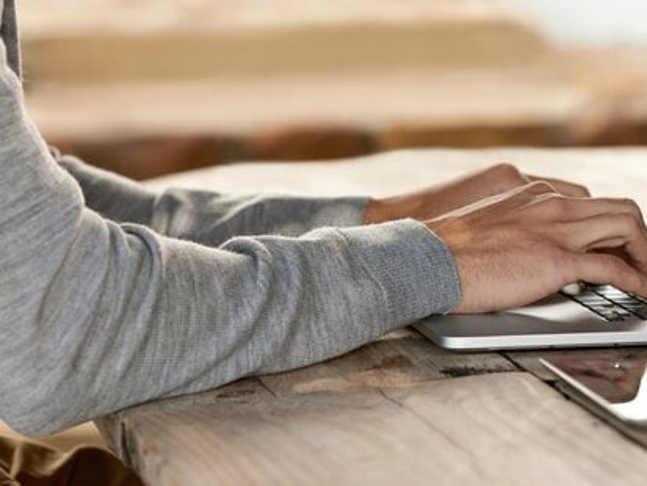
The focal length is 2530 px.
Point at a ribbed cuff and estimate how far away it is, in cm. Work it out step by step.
Pixel: (408, 270)
Edge pixels: (367, 226), (447, 311)
Size in the image = √((447 - 367)² + (311 - 226)²) = 117 px
True size ≈ 6.5 cm
Depth = focal length · true size / size in the image = 2530 · 6.5 / 117 = 140.6 cm
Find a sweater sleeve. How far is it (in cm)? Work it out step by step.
Pixel: (209, 207)
Edge pixels: (83, 195), (359, 223)
Size in the image = √((359 - 83)² + (223 - 195)²) = 277 px
True size ≈ 18.4 cm
Depth = focal length · true size / size in the image = 2530 · 18.4 / 277 = 168.1 cm
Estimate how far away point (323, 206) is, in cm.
165.8
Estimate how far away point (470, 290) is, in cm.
141.9
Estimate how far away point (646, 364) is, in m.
1.335
